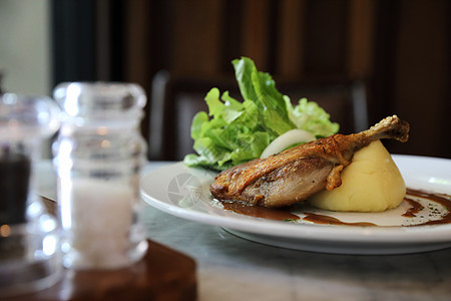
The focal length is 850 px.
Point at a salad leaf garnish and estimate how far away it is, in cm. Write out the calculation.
Position in the image: (249, 119)
Edge pixels: (184, 158), (315, 103)
Span in the image = sqrt((315 - 184)**2 + (158 - 103)**2) = 142 px
Physical span ~ 13.6 cm
Depth = focal length * physical span / span in the image = 850 * 13.6 / 142 = 81.4 cm
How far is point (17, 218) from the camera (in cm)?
47.5
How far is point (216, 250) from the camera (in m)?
0.570
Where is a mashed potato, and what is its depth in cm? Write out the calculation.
Position in the image: (366, 184)
Edge pixels: (318, 207), (397, 168)
Span in the image = sqrt((397 - 318)**2 + (207 - 168)**2) = 88 px
Physical span ~ 6.8 cm
Depth = focal length * physical span / span in the image = 850 * 6.8 / 88 = 65.7 cm
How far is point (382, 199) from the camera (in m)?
0.652
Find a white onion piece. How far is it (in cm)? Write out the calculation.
Position in the image: (287, 141)
Edge pixels: (260, 157), (310, 132)
Span in the image = sqrt((310 - 260)**2 + (157 - 132)**2) = 56 px
Physical span ~ 4.8 cm
Depth = focal length * physical span / span in the image = 850 * 4.8 / 56 = 72.9 cm
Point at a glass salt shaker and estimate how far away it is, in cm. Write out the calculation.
Position in the image: (99, 175)
Edge pixels: (99, 82), (101, 267)
Span in the image = sqrt((101 - 99)**2 + (267 - 82)**2) = 185 px
Physical span ~ 10.5 cm
Depth = focal length * physical span / span in the image = 850 * 10.5 / 185 = 48.2 cm
